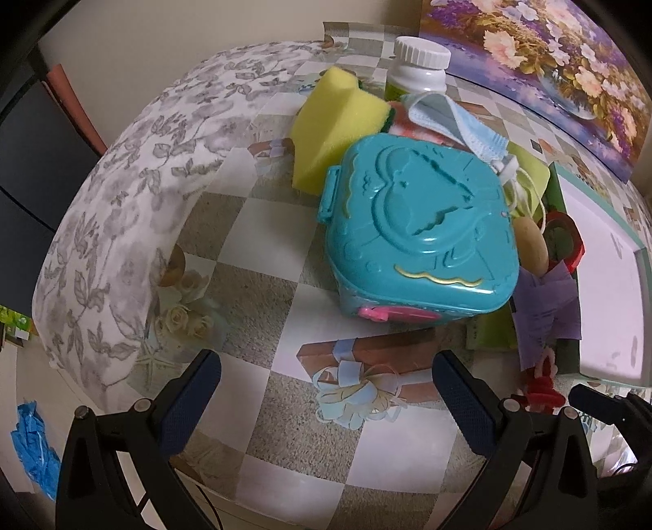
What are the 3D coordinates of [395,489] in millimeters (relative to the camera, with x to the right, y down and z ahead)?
(47, 138, 117)

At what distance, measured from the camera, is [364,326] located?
157mm

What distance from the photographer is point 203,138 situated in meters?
0.23

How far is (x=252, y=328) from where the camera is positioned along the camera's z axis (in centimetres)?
16.0

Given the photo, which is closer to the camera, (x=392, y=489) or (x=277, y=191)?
(x=392, y=489)

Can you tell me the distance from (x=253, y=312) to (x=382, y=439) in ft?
0.39

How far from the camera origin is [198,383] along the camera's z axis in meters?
0.08

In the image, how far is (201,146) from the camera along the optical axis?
0.23 metres

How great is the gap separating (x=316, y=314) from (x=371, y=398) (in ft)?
0.21

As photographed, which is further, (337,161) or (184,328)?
(184,328)

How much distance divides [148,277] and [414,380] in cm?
22.4

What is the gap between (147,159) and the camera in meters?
0.24

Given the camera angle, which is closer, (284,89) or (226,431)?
(226,431)

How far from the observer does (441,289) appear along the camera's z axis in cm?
7.9

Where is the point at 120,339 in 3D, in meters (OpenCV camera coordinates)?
(-0.179, 0.052, 0.161)

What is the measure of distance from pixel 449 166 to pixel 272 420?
0.17 meters

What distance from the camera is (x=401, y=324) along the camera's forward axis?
156 mm

